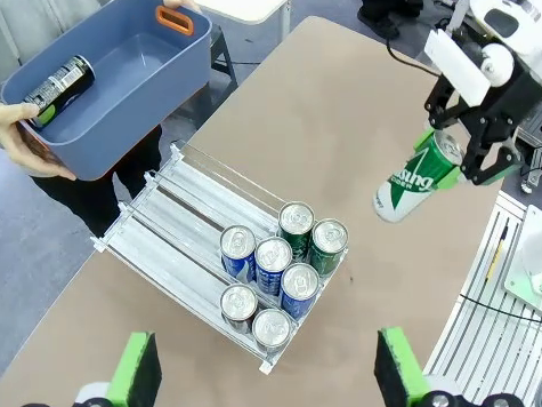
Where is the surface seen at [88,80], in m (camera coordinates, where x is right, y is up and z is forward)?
(-0.279, 0.189, 0.569)

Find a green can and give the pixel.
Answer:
(414, 177)

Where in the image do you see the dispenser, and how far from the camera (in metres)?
(162,239), 0.706 metres

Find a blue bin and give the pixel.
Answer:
(120, 87)

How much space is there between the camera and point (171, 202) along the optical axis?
73.9 centimetres

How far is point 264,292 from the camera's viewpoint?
0.646 m

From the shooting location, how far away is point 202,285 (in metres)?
0.672

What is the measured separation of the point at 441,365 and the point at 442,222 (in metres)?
0.293

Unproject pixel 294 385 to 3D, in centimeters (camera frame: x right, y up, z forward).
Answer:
(3.8, -28.8, 60.8)

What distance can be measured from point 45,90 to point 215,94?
154.4 centimetres

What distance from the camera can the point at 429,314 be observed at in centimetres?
66.1

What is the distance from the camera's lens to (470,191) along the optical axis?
2.530ft

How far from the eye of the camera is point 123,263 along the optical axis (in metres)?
0.691

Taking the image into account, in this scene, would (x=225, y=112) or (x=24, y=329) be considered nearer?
(x=225, y=112)

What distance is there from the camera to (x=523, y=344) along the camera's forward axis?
75.9 centimetres

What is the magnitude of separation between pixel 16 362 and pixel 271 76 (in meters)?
0.784

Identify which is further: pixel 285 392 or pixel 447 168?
pixel 285 392

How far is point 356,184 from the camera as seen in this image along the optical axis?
76.9 centimetres

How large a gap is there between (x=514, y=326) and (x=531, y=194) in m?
1.294

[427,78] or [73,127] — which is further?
[427,78]
